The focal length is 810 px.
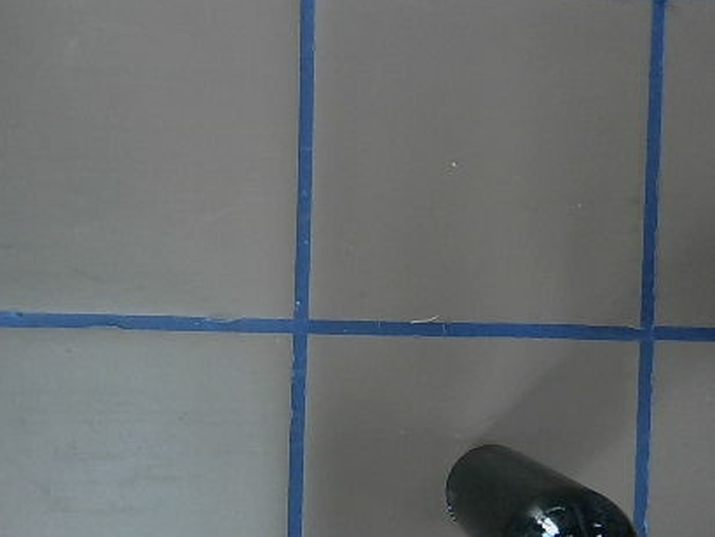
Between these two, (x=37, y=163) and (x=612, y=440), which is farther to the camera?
(x=612, y=440)

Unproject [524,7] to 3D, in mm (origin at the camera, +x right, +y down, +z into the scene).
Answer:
(114, -179, 576)

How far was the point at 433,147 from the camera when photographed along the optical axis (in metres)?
0.566

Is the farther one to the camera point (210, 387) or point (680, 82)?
point (680, 82)

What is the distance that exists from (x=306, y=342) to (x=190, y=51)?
21.3 cm

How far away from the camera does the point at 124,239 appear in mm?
540

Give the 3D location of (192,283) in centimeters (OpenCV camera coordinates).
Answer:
(-11.2, 1.0, 54.4)

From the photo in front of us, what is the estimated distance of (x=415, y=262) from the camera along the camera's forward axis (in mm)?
561

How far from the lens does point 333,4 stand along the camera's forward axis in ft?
1.844

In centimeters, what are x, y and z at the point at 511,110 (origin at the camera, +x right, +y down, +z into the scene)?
(10.5, -10.8, 57.2)

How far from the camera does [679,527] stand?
57.3 centimetres

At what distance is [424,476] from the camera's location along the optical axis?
55.5cm

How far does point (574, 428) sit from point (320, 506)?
185mm

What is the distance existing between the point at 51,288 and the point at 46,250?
0.086 feet

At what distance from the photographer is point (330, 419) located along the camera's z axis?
550mm

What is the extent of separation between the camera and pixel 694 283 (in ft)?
1.907

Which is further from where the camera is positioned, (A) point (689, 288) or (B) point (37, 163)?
(A) point (689, 288)

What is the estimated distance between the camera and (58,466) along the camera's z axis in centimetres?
52.8

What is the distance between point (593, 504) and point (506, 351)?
0.169 metres

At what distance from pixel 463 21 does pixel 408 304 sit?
197mm
